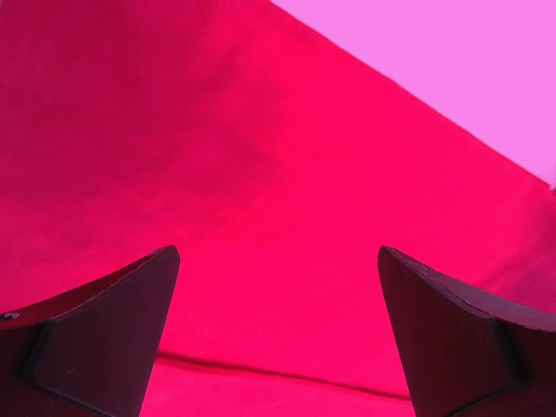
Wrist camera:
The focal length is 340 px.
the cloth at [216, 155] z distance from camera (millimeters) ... 197
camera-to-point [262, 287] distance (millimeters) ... 233
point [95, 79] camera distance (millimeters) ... 166
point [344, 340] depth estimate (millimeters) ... 275
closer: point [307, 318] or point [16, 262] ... point [16, 262]
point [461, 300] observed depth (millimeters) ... 86
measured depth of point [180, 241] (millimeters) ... 204
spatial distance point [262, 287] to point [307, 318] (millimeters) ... 47
